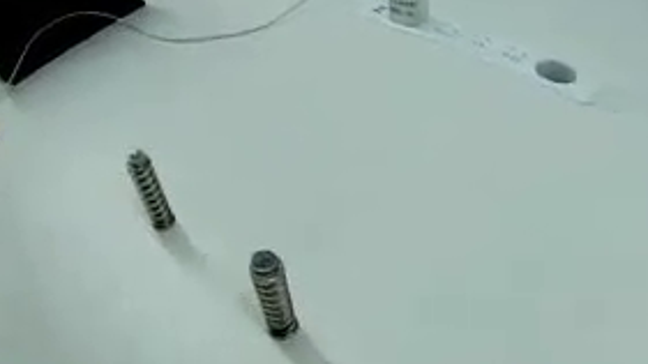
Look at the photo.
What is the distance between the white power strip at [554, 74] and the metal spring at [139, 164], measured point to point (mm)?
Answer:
355 mm
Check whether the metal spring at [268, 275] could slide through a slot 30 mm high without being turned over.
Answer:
no
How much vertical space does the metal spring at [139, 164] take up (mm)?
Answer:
56 mm
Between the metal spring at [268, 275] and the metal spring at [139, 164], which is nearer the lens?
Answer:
the metal spring at [268, 275]
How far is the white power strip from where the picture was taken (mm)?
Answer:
390 mm
